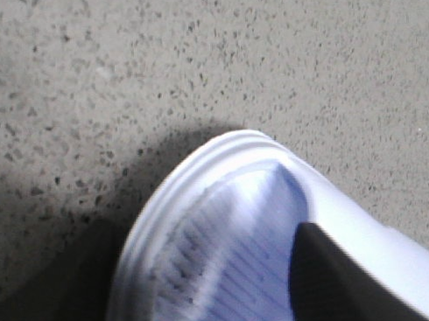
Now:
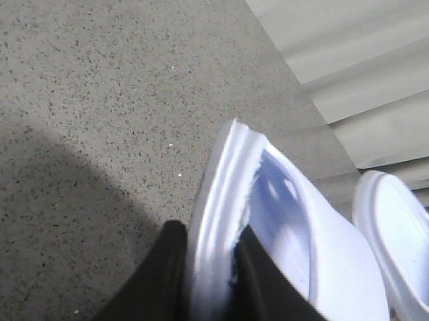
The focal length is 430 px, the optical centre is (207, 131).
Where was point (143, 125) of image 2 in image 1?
[397, 100]
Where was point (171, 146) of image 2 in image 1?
[420, 131]
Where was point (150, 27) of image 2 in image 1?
out of view
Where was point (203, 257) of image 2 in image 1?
moved
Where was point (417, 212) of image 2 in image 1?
out of view
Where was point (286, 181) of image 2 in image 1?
moved
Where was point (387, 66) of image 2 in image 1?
out of view
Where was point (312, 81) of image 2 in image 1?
out of view
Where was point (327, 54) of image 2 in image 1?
out of view
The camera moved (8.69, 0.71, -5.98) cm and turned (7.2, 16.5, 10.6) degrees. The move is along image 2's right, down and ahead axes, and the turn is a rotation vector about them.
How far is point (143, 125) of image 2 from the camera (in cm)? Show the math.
In image 1: (397, 100)
Lens distortion: small
Without the rotation = (397, 100) rotated by (-7.2, -16.5, -10.6) degrees = (259, 134)
Shift in x = 259 - 143 = 116 px
Pixels from centre = 259 - 207 = 52 px
Depth = (focal length * move right - pixels from centre * move ahead) / shift = (430 * 8.69 - 52 * (-5.98)) / 116 = (3736.7 - (-310.96)) / 116 = 4047.66 / 116 = 34.9 cm
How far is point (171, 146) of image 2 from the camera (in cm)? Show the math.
In image 1: (420, 131)
Lens distortion: small
Without the rotation = (420, 131) rotated by (-7.2, -16.5, -10.6) degrees = (284, 158)
Shift in x = 284 - 171 = 113 px
Pixels from centre = 284 - 207 = 77 px
Depth = (focal length * move right - pixels from centre * move ahead) / shift = (430 * 8.69 - 77 * (-5.98)) / 113 = (3736.7 - (-460.46)) / 113 = 4197.16 / 113 = 37.1 cm
